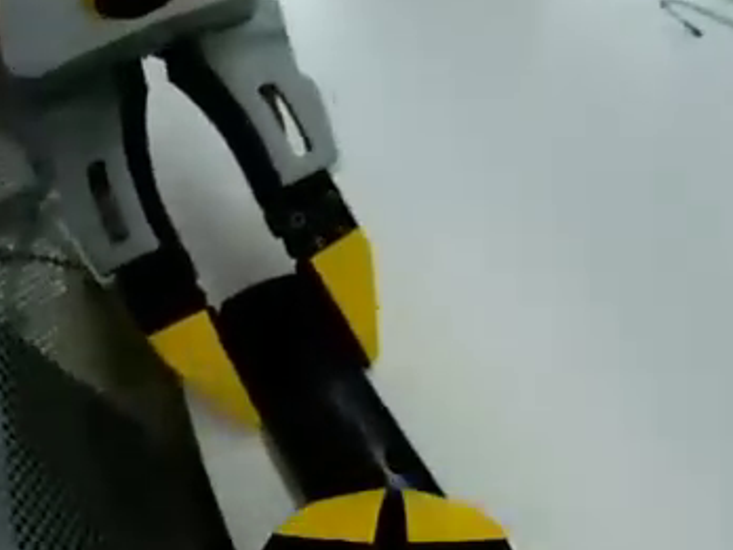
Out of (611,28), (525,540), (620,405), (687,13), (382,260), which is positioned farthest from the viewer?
(687,13)

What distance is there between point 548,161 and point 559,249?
6.4 cm

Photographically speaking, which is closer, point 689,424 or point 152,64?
point 689,424

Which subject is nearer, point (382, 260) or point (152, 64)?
point (382, 260)

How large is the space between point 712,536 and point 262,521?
0.564 feet

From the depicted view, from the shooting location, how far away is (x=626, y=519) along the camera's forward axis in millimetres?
123

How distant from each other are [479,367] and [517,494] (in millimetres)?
50

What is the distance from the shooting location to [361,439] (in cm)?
12.5

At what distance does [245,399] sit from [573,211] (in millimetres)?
175

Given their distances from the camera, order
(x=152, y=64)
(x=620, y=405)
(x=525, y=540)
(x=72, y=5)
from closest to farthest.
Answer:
(x=72, y=5) < (x=525, y=540) < (x=620, y=405) < (x=152, y=64)

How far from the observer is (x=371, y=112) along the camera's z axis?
25.3 centimetres

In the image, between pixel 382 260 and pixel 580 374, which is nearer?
pixel 580 374

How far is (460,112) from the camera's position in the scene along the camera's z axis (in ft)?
0.83

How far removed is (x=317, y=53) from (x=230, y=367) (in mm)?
260

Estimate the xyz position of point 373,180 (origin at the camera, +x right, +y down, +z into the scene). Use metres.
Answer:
(0.003, -0.047, 0.219)

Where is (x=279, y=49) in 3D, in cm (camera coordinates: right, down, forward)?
(-2.7, -6.9, 12.2)

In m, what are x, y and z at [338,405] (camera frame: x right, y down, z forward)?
(-0.009, 0.040, 0.131)

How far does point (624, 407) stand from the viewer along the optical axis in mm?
147

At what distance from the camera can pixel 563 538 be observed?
0.12 meters

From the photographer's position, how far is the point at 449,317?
0.571ft

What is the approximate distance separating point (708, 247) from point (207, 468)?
262 millimetres

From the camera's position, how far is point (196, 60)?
0.12m

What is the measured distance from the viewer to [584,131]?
0.24 meters
